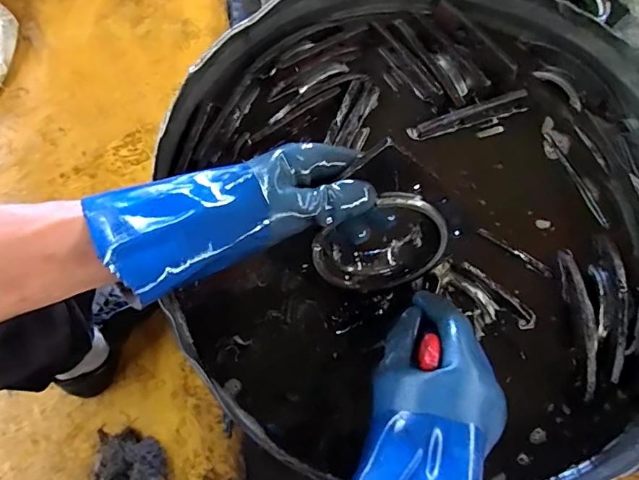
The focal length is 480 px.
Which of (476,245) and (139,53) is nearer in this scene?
(476,245)

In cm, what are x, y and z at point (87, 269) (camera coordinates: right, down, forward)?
(-16.3, 2.1, 33.7)

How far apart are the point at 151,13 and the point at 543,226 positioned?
964mm

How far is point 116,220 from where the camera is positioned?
12.53 inches

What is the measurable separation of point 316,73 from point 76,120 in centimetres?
63.0

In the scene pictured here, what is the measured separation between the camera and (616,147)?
1.891ft

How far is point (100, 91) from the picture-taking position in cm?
102.9

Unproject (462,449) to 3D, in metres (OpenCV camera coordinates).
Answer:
(0.090, 0.132, 0.302)

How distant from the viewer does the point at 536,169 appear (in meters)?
0.557

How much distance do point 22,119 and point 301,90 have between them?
2.281 feet

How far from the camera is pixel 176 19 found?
1080 millimetres

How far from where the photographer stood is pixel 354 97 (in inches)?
22.14

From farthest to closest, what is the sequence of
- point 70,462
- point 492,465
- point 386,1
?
1. point 70,462
2. point 386,1
3. point 492,465

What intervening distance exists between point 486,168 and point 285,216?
1.027 feet

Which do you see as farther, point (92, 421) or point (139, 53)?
point (139, 53)

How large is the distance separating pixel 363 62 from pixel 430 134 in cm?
13.3

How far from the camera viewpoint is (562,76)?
61.5 centimetres

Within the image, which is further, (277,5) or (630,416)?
(277,5)

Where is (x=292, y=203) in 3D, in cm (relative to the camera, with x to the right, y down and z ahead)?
(-2.0, -2.7, 34.8)

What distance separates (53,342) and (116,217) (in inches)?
8.59

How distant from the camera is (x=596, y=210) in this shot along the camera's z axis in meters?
0.537

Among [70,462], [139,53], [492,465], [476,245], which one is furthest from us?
[139,53]

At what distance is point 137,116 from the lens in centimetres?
100.3
